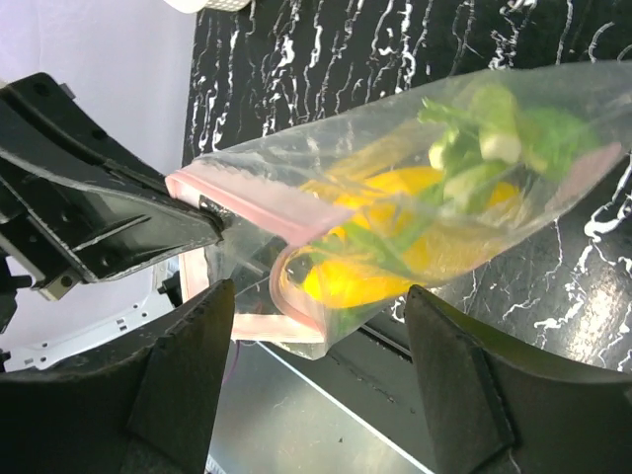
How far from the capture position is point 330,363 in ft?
1.85

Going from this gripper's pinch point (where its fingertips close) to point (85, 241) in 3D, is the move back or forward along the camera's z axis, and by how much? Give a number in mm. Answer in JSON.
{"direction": "forward", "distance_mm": 46}

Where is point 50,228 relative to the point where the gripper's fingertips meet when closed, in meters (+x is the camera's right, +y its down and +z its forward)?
(-0.131, -0.026, 0.039)

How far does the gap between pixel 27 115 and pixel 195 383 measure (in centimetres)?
16.5

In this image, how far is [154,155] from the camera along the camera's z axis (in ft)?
2.55

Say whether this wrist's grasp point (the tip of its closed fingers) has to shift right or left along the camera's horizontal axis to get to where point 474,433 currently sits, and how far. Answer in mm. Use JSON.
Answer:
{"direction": "right", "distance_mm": 35}

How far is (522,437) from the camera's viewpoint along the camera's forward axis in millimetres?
63

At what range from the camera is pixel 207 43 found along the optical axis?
2.158 feet

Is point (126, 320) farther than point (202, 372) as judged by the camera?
Yes

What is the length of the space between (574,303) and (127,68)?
2.475 feet

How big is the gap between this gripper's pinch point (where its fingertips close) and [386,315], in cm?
37.4

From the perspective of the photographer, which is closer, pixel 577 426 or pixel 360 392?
pixel 577 426

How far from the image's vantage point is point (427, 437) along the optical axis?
47.8cm

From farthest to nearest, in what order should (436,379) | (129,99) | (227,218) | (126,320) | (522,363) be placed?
(129,99) > (126,320) > (227,218) > (436,379) > (522,363)

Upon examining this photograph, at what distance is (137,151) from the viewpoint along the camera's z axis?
74.9 centimetres

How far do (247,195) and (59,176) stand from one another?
0.09 m

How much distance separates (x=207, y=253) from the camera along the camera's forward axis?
7.76 inches

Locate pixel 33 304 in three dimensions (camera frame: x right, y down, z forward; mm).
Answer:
(-531, 117, 708)

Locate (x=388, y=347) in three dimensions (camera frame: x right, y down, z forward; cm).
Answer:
(8.9, 13.8, 50.3)

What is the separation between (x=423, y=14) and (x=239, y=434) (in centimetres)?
74.9

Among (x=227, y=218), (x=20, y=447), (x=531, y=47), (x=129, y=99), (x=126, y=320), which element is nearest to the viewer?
(x=20, y=447)

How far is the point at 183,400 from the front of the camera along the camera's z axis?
0.319ft

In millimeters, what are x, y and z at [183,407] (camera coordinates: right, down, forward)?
(-35, 42, 97)

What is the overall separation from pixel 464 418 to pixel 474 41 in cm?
40.8

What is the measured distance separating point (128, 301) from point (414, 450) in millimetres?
668

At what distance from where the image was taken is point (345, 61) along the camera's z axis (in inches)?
19.32

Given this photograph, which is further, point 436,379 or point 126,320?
point 126,320
